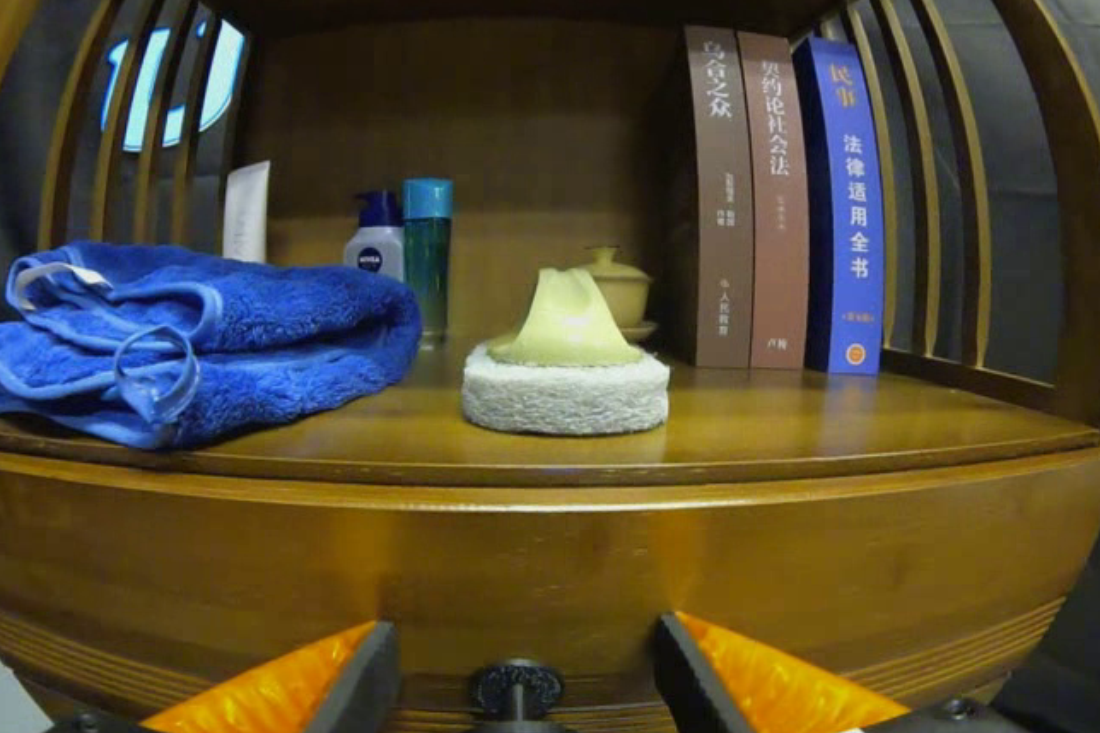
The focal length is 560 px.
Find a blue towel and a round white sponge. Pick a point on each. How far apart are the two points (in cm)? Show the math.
Blue towel: at (248, 368), depth ≈ 16.9 cm
Round white sponge: at (521, 398), depth ≈ 17.3 cm
Offset in the image plane ≈ 9.1 cm
Depth offset = 17.3 − 16.9 = 0.4 cm
Distance = √(offset in the image plane² + depth offset²) = √(9.1² + 0.4²) = 9.1 cm
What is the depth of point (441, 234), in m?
0.388
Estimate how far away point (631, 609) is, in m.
0.130
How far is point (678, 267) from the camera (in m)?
0.372
